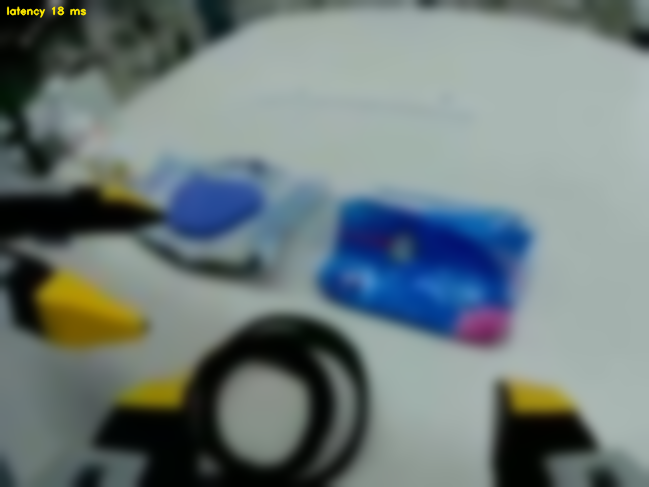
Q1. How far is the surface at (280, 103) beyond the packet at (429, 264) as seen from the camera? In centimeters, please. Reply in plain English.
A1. The extra depth of the surface at (280, 103) over the packet at (429, 264) is 21.8 centimeters.

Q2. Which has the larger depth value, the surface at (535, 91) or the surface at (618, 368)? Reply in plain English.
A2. Out of the surface at (535, 91) and the surface at (618, 368), the one further from the camera is the surface at (535, 91).

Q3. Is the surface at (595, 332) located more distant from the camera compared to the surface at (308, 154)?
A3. Nope

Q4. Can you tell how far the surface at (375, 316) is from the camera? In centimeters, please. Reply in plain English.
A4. From the viewpoint of this photo, the surface at (375, 316) is 20.9 centimeters away.

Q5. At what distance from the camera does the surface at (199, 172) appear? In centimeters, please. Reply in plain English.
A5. Along the camera's viewing axis, the surface at (199, 172) is 34.3 centimeters out.

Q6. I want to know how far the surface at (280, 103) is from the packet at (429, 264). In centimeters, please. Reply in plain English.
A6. The surface at (280, 103) and the packet at (429, 264) sit about 32.6 centimeters from each other.

